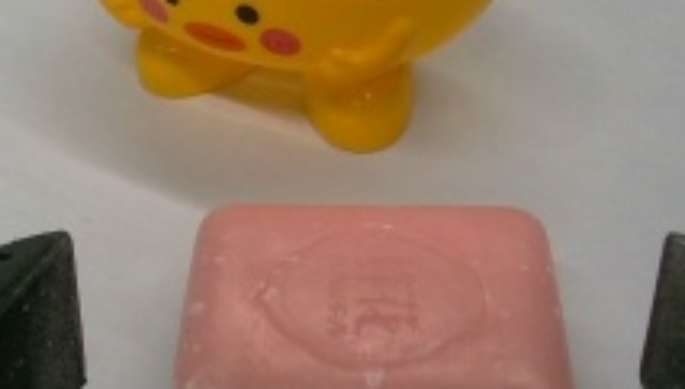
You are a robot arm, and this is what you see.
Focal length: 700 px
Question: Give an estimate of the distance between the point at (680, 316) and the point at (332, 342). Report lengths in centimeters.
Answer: 6.3 cm

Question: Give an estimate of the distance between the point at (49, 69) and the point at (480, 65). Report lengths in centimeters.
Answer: 13.9 cm

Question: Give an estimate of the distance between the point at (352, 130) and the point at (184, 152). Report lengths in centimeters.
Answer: 4.9 cm

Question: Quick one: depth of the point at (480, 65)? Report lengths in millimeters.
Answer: 227 mm

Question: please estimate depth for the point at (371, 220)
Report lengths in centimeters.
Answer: 15.1 cm

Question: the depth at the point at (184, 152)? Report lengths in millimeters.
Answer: 203 mm

